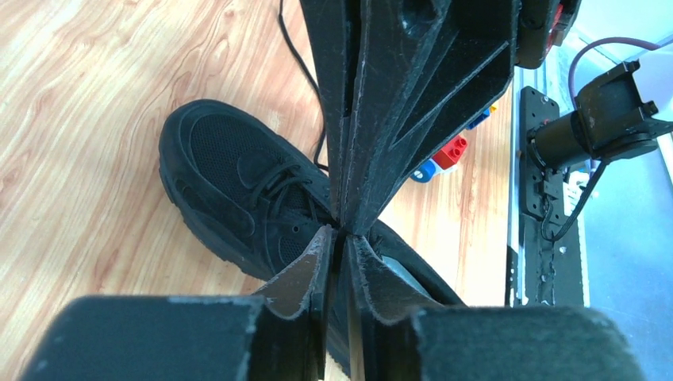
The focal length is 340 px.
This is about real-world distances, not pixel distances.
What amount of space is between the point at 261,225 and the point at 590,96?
37.9 cm

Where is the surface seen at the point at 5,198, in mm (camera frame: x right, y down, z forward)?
(-222, 3, 224)

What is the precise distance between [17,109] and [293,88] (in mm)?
210

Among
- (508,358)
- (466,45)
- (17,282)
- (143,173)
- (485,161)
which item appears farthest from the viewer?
(485,161)

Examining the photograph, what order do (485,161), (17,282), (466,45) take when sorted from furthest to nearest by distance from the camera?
(485,161)
(17,282)
(466,45)

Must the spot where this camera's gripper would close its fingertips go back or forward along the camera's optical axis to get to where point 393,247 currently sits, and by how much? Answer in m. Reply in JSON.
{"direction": "forward", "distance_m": 0.072}

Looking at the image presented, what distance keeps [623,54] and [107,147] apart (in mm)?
833

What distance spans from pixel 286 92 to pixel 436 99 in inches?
9.95

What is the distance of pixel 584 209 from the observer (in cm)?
47.5

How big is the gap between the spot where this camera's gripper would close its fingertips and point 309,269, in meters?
0.054

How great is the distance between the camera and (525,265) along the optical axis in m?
0.398

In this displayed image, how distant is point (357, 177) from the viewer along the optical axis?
0.109 meters

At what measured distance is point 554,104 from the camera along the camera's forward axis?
0.507 m

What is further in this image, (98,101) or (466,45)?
(98,101)

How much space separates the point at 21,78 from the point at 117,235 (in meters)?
0.134

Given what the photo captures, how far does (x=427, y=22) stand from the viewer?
73mm

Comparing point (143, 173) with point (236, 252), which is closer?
point (236, 252)

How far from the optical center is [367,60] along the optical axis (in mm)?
85

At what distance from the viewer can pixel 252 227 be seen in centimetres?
21.7

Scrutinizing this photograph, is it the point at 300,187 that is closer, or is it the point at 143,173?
the point at 300,187

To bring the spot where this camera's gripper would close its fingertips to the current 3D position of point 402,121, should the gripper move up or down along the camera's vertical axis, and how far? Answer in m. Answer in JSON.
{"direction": "up", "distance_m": 0.039}

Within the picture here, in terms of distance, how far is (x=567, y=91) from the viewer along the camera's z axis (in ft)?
1.780

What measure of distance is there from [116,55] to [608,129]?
1.548 ft

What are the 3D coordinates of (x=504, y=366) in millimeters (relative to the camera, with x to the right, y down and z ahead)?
(15, 16, 31)

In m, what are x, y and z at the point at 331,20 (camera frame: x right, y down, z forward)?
(-0.003, -0.044, 0.086)

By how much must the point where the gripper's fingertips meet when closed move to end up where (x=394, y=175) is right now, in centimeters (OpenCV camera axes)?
(1.9, -2.4, -2.8)

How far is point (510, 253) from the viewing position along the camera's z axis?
1.299ft
